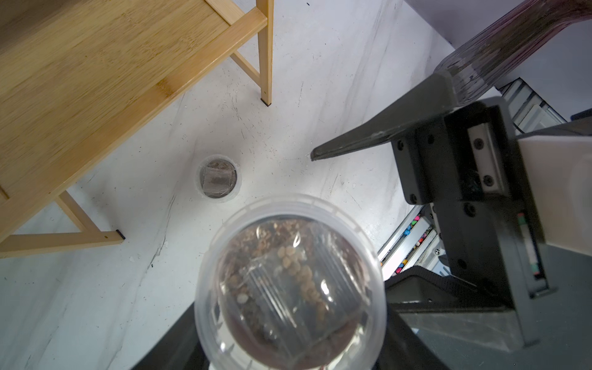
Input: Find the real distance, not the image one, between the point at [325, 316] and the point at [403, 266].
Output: About 0.383 m, straight-line.
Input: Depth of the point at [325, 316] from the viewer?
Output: Somewhere near 0.071 m.
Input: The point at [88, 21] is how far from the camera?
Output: Maybe 0.220 m.
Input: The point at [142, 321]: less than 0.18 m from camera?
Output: No.
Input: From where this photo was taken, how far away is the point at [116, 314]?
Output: About 0.323 m.
